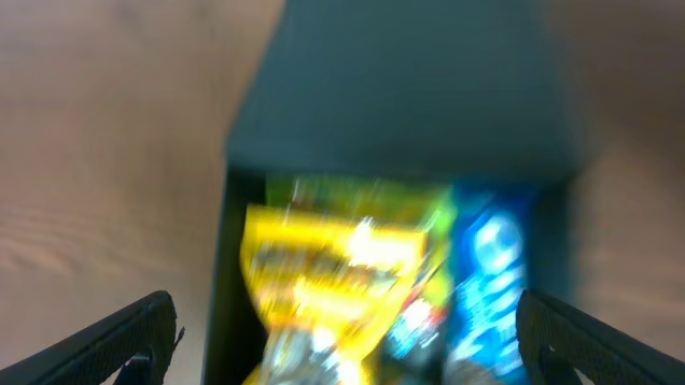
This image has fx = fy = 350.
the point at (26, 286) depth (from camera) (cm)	31.3
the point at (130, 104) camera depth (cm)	31.8
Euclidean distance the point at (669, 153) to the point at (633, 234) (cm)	6.1
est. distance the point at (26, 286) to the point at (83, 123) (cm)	15.8
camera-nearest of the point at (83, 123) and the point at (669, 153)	point at (669, 153)
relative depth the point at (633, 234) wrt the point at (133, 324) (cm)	15.6
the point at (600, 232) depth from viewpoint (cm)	23.8
